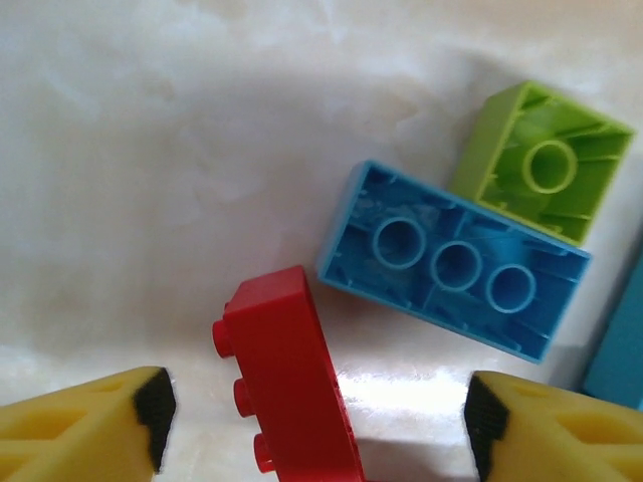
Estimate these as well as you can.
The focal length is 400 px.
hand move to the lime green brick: right 6 cm, up 5 cm, forward 4 cm
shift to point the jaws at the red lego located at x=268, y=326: left 1 cm, up 2 cm
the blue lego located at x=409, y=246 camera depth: 10 cm
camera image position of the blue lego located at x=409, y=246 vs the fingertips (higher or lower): higher
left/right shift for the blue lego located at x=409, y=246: right 2 cm
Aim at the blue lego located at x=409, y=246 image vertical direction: up
